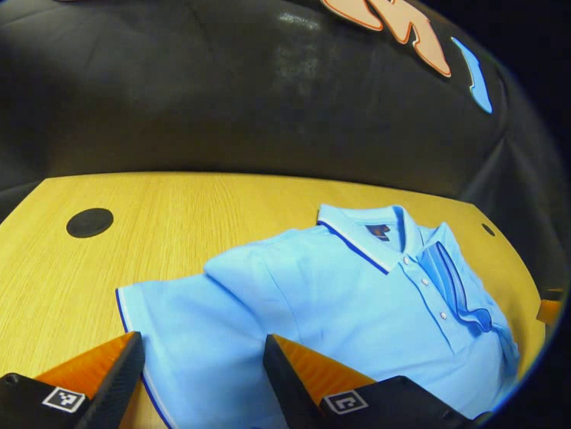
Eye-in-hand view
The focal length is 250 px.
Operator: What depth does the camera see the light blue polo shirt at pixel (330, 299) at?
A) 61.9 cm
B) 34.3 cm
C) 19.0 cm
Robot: C
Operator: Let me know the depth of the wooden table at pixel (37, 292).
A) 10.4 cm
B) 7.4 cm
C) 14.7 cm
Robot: A
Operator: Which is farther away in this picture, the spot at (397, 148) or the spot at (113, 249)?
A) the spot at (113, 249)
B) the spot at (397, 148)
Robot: B
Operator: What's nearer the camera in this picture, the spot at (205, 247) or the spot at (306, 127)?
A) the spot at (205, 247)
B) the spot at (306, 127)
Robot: A
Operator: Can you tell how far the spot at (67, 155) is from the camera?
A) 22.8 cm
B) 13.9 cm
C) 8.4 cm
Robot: A
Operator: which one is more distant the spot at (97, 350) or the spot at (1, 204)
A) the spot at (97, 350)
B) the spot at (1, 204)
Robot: B
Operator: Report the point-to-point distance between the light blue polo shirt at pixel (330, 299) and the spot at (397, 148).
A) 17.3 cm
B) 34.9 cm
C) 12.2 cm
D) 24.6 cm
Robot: B
